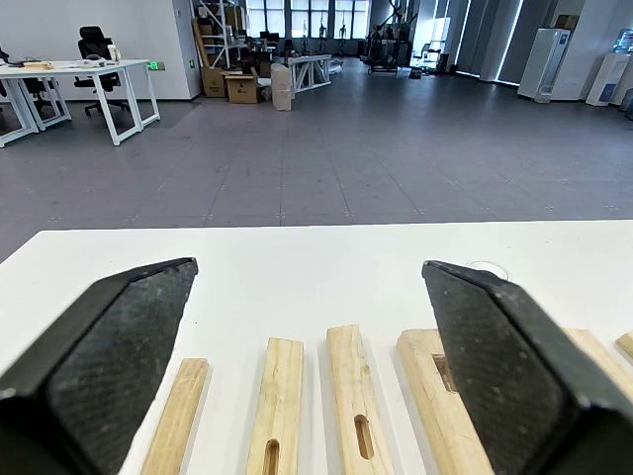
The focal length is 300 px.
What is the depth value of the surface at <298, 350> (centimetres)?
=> 28.3
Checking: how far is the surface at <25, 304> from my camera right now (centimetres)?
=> 35.2
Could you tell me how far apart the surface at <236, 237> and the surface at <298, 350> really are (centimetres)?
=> 25.1
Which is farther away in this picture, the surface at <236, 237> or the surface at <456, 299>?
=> surface at <236, 237>
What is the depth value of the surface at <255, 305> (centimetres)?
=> 35.9
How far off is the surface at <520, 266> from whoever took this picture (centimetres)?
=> 43.2
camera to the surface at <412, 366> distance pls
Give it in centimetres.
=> 27.6
